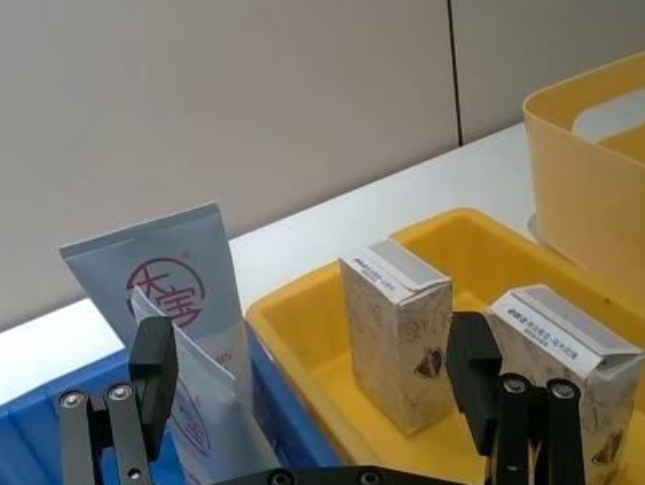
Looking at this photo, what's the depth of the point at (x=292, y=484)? Roughly 4.8 in.
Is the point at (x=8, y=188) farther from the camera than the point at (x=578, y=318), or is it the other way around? That would be the point at (x=8, y=188).
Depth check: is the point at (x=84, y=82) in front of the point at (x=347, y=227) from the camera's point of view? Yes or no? yes
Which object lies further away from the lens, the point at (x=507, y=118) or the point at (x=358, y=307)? The point at (x=507, y=118) is deeper.
